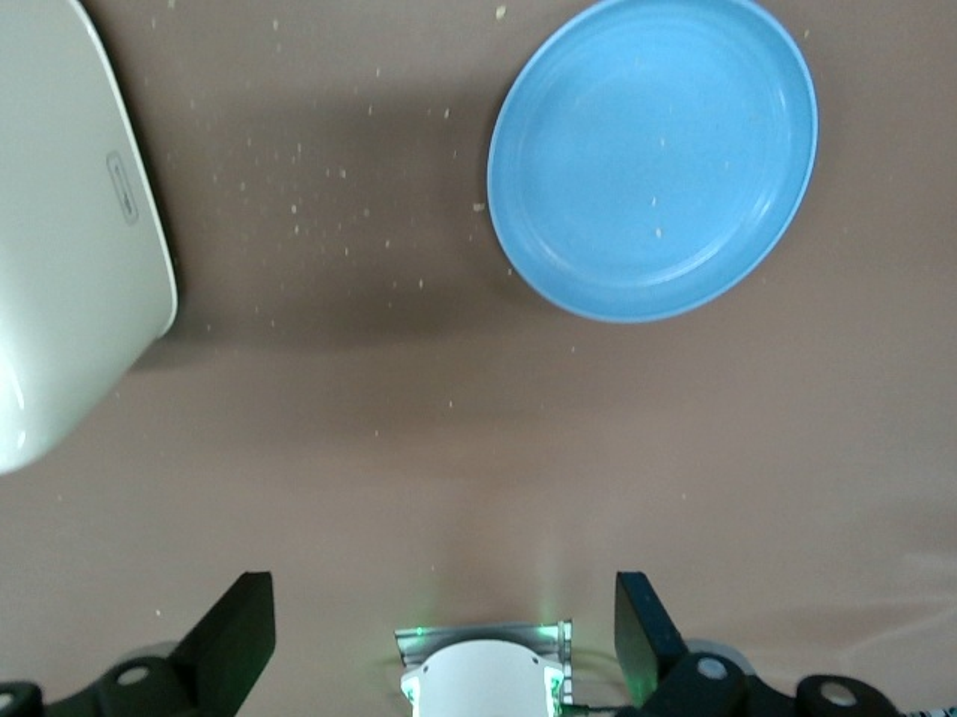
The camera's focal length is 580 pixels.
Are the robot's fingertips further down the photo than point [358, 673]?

no

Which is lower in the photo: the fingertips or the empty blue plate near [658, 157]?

the fingertips

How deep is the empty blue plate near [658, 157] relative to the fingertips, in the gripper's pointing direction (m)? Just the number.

0.215

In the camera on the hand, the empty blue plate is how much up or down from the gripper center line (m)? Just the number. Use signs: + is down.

-0.175

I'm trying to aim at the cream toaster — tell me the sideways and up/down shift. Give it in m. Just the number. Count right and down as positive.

[-0.190, -0.105]

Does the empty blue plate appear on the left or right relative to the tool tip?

right

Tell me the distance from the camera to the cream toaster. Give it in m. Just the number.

0.271

